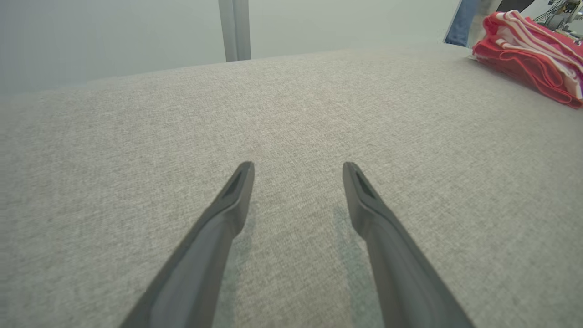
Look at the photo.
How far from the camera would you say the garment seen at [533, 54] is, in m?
0.277m
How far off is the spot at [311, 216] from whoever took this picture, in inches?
4.5in
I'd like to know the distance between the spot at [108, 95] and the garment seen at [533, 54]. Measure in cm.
50.2cm
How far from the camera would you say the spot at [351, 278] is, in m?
0.094m
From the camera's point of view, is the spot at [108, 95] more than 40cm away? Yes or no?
no
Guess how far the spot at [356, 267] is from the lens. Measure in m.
0.097m
